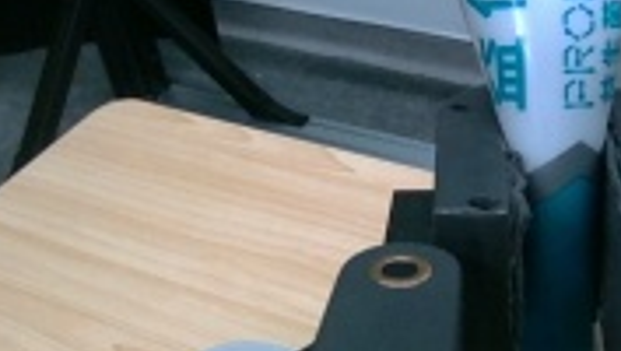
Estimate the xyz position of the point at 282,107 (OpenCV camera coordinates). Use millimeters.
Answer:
(-50, -137, 1550)

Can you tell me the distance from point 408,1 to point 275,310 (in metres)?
1.213

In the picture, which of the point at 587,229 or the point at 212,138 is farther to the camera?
the point at 212,138

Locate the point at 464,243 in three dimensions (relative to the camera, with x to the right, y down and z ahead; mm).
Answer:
(15, 7, 76)

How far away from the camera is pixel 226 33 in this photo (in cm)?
183.4

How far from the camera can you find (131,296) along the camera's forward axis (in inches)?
18.59

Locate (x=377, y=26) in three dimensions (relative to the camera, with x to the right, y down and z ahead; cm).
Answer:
(14.4, -32.2, 163.9)

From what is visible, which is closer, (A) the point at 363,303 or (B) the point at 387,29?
(A) the point at 363,303

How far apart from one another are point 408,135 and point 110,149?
3.114ft

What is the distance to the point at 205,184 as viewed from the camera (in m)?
0.533

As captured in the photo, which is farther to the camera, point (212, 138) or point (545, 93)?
point (212, 138)

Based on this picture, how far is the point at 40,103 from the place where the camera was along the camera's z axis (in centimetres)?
155.8

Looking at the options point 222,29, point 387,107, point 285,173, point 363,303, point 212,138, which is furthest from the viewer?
point 222,29

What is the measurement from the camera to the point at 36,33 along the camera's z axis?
1746 millimetres

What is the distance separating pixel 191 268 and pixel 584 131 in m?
0.413

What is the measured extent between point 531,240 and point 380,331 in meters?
0.033

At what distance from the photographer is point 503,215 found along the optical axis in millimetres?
74

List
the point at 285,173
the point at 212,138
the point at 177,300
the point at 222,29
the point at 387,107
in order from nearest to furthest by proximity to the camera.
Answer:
the point at 177,300 < the point at 285,173 < the point at 212,138 < the point at 387,107 < the point at 222,29

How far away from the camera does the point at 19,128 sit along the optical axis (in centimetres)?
171.9

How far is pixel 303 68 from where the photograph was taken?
1.692 m

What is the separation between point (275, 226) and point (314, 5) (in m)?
1.267

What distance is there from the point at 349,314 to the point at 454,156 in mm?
26

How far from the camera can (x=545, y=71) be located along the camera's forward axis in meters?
0.081
